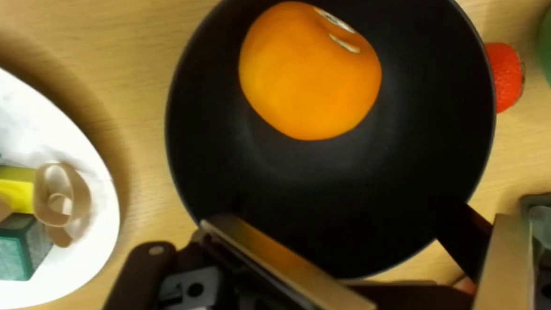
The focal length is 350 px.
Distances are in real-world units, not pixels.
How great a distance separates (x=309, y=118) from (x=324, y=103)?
0.037ft

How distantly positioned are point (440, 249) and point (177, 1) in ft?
1.004

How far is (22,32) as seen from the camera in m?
0.204

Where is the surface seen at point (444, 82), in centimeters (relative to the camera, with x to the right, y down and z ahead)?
(9.9, -4.3, 20.2)

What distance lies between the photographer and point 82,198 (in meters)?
0.243

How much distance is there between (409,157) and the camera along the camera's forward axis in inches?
9.27

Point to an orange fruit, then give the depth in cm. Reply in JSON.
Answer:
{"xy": [310, 74], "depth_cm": 17.4}

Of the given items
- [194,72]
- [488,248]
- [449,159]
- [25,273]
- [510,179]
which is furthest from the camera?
[510,179]

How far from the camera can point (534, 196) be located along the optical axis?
30.3cm

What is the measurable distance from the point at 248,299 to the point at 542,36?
0.246 meters

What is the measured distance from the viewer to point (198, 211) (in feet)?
0.646

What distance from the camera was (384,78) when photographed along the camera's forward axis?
9.11 inches

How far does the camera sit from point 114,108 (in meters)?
0.232

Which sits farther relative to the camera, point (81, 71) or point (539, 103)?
point (539, 103)

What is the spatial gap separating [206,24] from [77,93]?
119mm

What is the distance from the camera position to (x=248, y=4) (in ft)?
0.557

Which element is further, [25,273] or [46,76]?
[25,273]

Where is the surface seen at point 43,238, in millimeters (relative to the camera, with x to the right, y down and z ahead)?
(-174, 63, 260)
